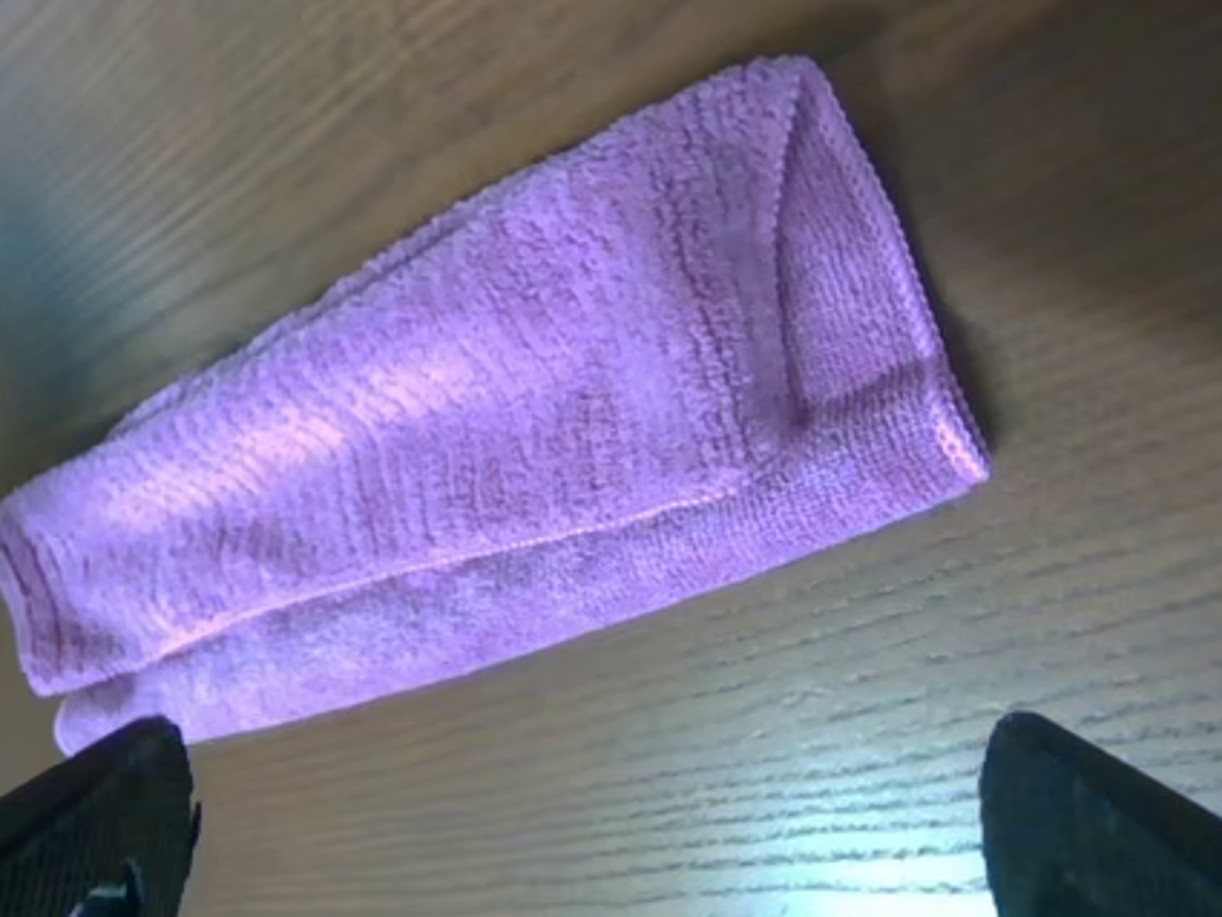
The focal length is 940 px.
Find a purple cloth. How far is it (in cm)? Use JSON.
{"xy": [611, 401], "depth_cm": 20.1}
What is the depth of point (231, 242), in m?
0.29
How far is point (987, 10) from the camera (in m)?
0.17
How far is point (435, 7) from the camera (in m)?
0.24
